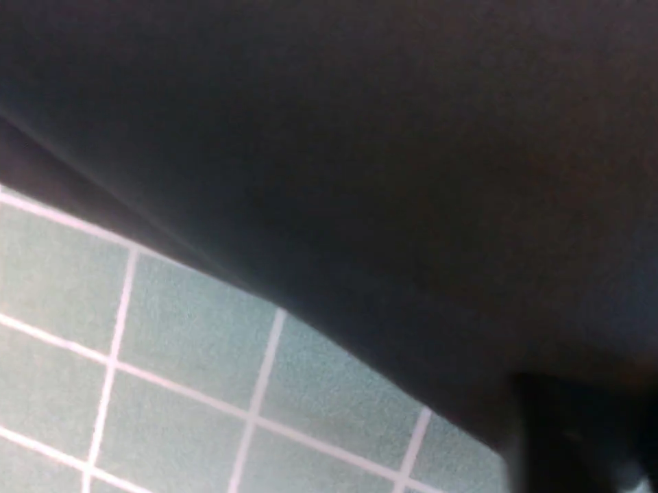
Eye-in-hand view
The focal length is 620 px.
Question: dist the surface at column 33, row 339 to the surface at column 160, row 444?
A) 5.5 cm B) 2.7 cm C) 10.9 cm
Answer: A

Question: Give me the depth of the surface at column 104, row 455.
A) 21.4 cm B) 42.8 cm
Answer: A

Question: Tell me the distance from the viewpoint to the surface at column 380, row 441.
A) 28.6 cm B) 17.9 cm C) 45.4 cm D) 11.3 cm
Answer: B

